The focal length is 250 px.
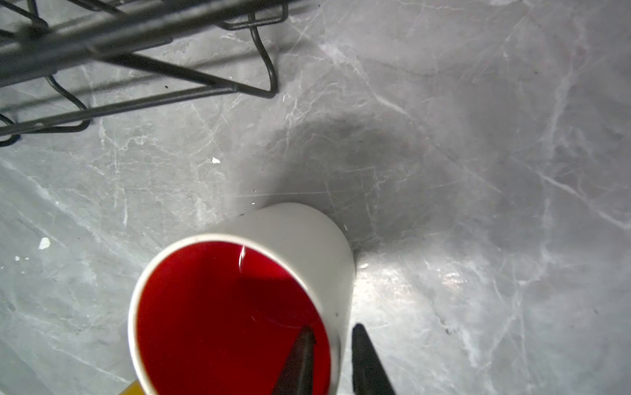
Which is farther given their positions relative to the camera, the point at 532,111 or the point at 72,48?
the point at 532,111

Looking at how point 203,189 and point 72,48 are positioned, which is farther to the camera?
point 203,189

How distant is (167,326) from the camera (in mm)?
115

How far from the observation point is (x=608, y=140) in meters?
0.121

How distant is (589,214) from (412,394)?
14.8cm

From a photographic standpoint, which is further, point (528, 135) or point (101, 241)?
point (101, 241)

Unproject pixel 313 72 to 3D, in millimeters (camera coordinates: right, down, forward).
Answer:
(-1, -73, 153)

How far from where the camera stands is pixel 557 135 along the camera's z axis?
0.413ft

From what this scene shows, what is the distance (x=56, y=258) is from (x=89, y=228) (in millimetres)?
45

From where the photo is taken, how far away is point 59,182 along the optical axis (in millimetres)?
212

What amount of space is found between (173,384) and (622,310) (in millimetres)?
234

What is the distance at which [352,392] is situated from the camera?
64mm

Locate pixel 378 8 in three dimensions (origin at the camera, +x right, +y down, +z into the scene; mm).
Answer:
(37, -103, 140)

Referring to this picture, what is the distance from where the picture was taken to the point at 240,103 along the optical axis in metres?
0.167

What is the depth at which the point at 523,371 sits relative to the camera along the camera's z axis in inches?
5.64

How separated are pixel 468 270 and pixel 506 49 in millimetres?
119

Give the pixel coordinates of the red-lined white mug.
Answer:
(229,319)

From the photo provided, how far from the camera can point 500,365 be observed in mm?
146
